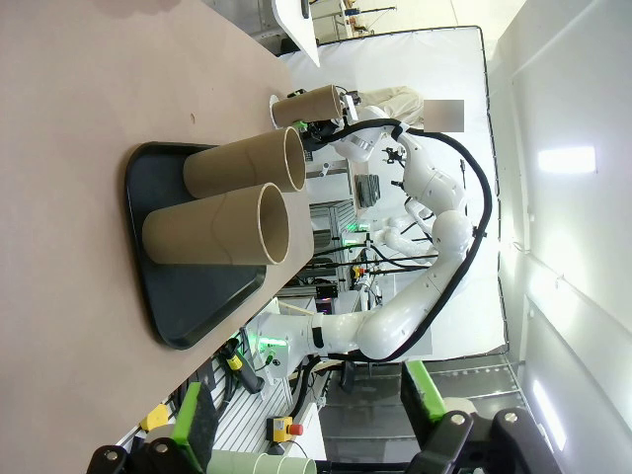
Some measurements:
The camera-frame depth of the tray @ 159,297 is 41.3 cm.
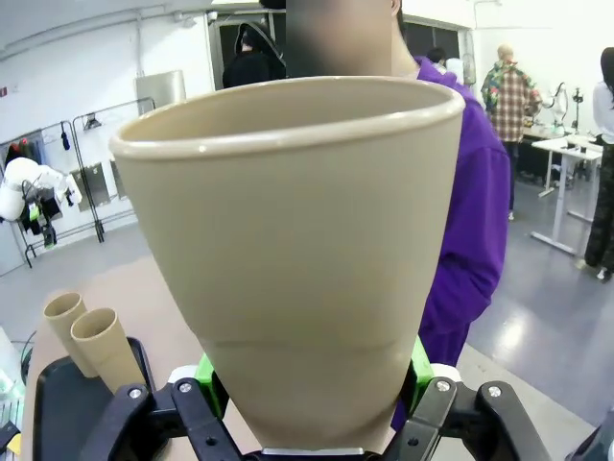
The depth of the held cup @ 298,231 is 5.8 cm.
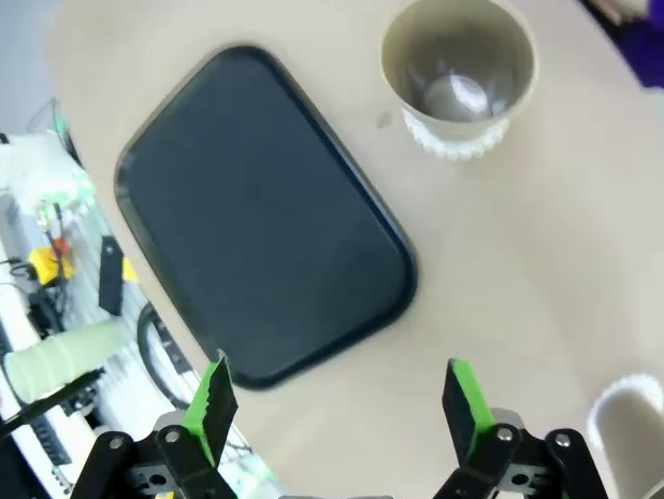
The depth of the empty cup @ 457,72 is 31.1 cm.
